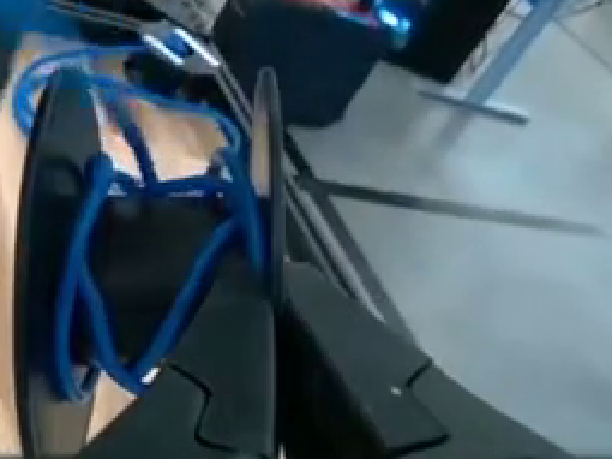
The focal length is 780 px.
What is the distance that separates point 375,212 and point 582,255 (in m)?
0.911

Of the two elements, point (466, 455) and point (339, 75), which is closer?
point (466, 455)

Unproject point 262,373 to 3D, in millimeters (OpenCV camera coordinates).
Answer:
(-4, 13, 73)

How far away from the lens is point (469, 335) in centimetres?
208.9

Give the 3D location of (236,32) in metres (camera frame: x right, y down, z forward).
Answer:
(-0.196, -0.548, 2.110)

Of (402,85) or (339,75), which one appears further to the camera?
(402,85)

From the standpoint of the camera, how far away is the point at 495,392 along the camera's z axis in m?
1.971

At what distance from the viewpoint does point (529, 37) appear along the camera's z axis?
3263 mm

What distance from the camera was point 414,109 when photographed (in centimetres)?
308.3

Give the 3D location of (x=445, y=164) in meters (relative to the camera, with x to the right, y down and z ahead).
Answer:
(0.482, -0.236, 2.832)

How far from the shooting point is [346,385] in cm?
7.1

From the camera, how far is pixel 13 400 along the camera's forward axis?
0.321 m

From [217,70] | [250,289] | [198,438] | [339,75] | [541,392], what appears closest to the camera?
[198,438]

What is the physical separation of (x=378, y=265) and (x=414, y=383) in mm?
2046

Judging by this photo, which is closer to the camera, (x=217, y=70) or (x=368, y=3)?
(x=217, y=70)

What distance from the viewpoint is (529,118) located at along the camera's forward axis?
3.656 m

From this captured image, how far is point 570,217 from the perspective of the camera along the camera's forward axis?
302.5 centimetres

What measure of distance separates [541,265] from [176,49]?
2.228 meters

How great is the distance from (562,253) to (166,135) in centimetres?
243.2

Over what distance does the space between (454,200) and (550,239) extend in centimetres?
38.9

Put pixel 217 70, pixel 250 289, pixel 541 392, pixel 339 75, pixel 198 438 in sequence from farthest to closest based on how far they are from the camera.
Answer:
pixel 339 75 → pixel 541 392 → pixel 217 70 → pixel 250 289 → pixel 198 438

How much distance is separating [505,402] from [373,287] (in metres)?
0.407

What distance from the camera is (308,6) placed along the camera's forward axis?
213.2 centimetres
